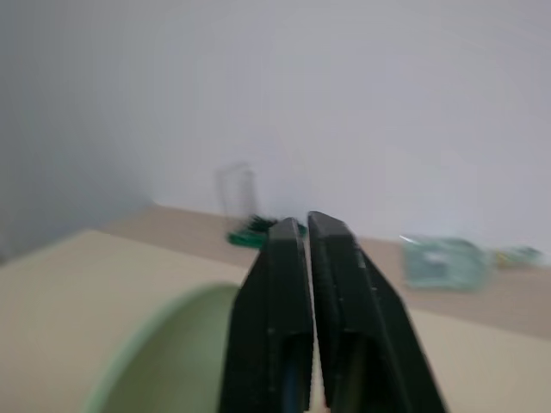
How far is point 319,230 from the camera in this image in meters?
0.080

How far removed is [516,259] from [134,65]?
90.3 cm

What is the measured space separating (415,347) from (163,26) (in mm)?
877

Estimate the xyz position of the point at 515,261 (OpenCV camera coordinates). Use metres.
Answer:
(0.409, 0.095, 0.564)

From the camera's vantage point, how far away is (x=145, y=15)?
2.556ft

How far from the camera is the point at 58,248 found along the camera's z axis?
0.815 meters

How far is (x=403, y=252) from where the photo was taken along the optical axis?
25.50 inches

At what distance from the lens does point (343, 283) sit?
6.5cm

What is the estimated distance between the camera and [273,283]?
0.064m

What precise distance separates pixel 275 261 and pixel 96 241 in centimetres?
87.2

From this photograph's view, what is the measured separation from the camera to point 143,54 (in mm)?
813

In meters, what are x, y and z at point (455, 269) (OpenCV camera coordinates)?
(0.303, 0.106, 0.555)

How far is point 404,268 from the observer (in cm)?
59.9

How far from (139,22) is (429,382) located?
0.928m

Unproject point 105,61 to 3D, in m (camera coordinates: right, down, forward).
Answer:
(-0.425, -0.369, 0.866)

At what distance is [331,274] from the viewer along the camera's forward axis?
6.7 cm
